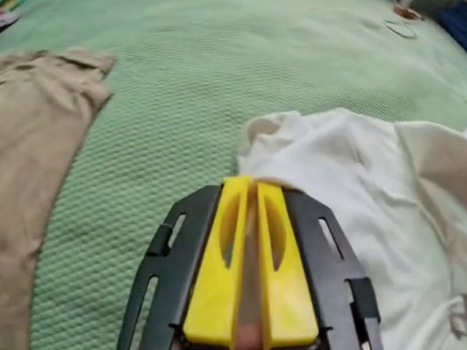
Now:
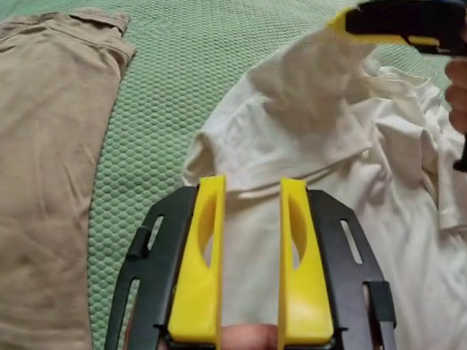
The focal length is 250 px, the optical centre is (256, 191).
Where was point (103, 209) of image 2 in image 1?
[51, 254]
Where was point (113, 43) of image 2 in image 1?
[89, 86]
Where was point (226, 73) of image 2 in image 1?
[198, 119]
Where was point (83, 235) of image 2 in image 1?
[28, 276]
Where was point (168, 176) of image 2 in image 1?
[114, 229]
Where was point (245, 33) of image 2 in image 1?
[230, 75]
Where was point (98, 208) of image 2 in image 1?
[46, 252]
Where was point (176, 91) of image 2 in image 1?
[141, 138]
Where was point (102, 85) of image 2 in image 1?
[69, 129]
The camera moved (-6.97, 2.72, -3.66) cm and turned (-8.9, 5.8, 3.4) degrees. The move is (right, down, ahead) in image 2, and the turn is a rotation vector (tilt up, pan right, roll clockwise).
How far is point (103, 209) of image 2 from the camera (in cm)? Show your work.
Same point in image 1: (51, 254)
Lens distortion: too large to triangulate
Depth by eye ~ 21.7 cm
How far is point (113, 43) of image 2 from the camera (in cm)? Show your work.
Same point in image 1: (89, 86)
Lens distortion: too large to triangulate
Depth by eye ~ 25.8 cm
